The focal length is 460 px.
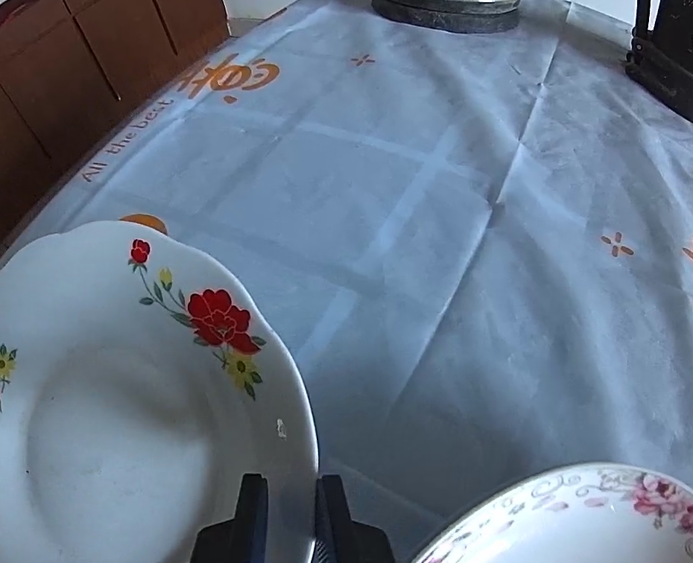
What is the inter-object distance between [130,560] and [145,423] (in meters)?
0.055

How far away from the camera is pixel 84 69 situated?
1544 millimetres

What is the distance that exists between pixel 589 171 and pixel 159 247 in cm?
26.8

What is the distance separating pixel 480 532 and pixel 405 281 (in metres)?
0.126

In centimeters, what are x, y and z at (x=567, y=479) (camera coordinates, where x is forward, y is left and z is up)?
(13.3, -7.8, -6.3)

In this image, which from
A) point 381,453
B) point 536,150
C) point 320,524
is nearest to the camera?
point 320,524

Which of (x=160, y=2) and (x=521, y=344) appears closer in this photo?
(x=521, y=344)

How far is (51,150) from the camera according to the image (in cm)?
155.8

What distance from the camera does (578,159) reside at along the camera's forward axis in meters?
0.278

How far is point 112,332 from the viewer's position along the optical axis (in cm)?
15.5

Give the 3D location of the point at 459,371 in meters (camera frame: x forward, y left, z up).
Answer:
(0.198, -0.051, -0.039)

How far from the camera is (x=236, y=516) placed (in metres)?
0.090

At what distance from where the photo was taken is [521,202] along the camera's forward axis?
255 mm

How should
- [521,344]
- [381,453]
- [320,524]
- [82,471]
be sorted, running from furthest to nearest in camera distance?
[521,344], [381,453], [82,471], [320,524]

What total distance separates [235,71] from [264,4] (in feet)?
6.773

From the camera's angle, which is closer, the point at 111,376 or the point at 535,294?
the point at 111,376

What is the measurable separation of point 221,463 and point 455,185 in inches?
8.00

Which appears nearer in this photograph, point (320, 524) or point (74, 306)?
point (320, 524)

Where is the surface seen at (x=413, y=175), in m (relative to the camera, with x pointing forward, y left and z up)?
(0.271, -0.041, 0.065)

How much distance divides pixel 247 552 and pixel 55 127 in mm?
1986

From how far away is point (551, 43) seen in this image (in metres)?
0.387

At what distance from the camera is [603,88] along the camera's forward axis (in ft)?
1.106

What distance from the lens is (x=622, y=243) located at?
23.7 centimetres
